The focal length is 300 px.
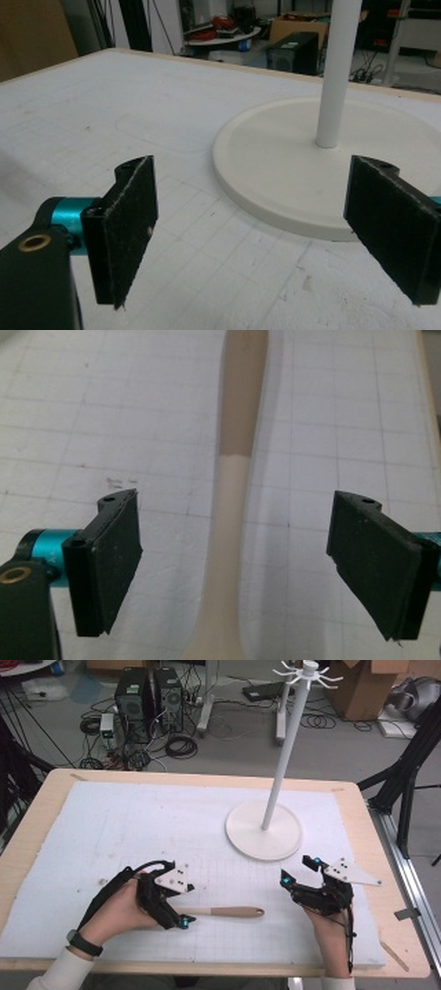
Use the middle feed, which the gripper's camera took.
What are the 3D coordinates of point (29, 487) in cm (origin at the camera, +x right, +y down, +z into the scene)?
(-9.9, -0.4, 15.0)

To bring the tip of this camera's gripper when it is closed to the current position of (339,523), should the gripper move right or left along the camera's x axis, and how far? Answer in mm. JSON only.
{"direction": "right", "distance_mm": 34}

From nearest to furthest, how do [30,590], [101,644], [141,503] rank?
[30,590]
[101,644]
[141,503]

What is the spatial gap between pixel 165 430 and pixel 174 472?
0.026m

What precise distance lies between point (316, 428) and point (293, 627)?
101mm

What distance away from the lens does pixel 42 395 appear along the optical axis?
6.69 inches

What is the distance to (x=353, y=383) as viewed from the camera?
17.5 centimetres

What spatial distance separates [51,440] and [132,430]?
0.045 m

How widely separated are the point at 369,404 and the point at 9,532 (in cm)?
20.2

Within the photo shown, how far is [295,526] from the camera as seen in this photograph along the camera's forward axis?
14.5cm

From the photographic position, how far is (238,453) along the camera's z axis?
6.22 inches

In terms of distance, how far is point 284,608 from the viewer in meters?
0.132

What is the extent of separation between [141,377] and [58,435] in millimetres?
58

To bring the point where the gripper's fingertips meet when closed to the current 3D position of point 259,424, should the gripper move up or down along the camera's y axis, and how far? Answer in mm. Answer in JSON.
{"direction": "up", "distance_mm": 46}

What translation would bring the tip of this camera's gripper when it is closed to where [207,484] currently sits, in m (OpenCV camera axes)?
(-0.011, -0.013, 0.038)

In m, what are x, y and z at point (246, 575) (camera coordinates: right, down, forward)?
(0.011, 0.037, 0.137)

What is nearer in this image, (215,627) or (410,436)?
(215,627)

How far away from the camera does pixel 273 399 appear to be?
0.560 ft

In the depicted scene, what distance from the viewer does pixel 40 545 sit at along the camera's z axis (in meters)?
0.077

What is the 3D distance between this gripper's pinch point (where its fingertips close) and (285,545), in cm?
4.2

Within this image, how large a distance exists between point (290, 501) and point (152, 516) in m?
0.068

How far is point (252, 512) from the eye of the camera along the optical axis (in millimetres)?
147

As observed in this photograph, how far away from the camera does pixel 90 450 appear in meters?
0.158

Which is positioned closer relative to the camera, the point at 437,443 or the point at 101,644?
the point at 101,644

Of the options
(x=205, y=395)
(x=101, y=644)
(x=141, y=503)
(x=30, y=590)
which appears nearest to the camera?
(x=30, y=590)

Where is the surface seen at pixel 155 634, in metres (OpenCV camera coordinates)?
(-0.028, 0.060, 0.127)

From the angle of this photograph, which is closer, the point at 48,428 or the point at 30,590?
the point at 30,590
